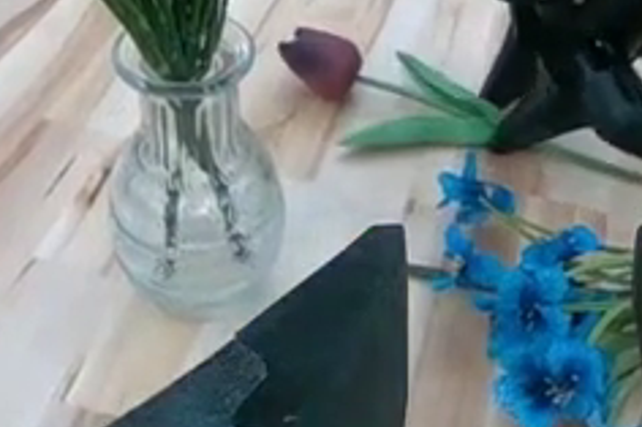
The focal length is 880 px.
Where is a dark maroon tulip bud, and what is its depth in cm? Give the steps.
Location: (319, 55)
Edge pixels: (297, 30), (352, 86)
Apparent span = √((352 - 297)² + (86 - 30)²) = 78 px
Actual span ≈ 4.5 cm
Distance = focal length × actual span / apparent span = 880 × 4.5 / 78 = 50.8 cm
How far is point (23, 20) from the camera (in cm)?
53.2
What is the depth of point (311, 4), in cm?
58.4
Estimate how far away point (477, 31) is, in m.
0.59
